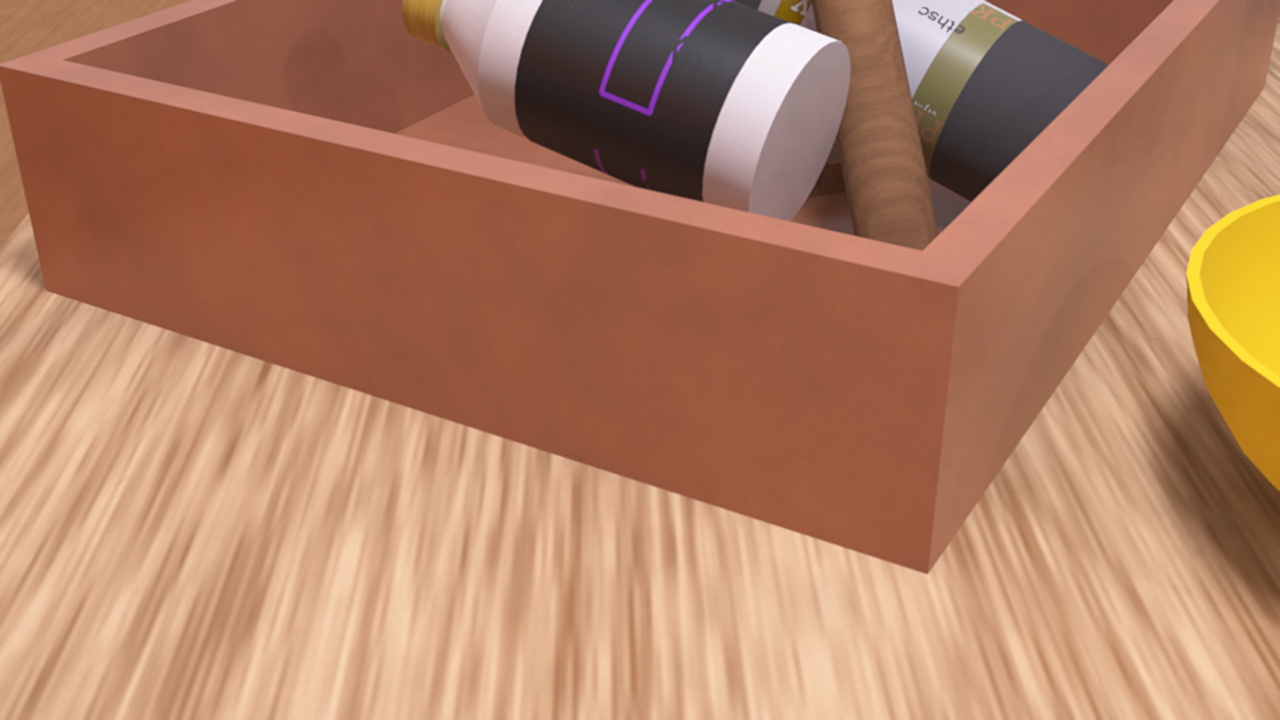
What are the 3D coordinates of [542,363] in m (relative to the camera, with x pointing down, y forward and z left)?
(0.001, 0.390, 0.025)

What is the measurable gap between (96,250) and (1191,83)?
0.355 metres

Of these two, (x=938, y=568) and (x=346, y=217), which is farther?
(x=346, y=217)

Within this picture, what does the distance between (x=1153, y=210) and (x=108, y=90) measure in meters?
0.326

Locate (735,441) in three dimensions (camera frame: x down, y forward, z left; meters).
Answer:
(0.020, 0.368, -0.023)

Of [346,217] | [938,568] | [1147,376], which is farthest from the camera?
[1147,376]

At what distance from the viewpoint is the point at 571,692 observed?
32.1 cm

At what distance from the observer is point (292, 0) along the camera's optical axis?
536 mm

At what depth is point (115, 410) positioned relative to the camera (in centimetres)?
42.3

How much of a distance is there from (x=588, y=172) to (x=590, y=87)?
133 millimetres

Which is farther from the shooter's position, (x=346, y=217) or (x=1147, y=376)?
(x=1147, y=376)

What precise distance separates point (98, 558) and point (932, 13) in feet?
1.000

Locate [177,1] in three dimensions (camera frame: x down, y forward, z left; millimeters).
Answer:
(-824, 3493, 1063)

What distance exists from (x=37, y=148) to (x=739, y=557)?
0.254m

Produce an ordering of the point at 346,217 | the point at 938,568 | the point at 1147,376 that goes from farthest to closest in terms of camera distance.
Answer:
the point at 1147,376 → the point at 346,217 → the point at 938,568

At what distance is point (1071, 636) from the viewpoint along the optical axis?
1.102 feet

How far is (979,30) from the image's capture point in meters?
0.489

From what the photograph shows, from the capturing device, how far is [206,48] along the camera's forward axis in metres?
0.506

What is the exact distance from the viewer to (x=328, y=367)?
43.4 centimetres

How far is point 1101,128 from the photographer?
1.317ft

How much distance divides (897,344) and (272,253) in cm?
18.6

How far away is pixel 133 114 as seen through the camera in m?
0.431

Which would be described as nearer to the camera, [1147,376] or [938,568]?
[938,568]
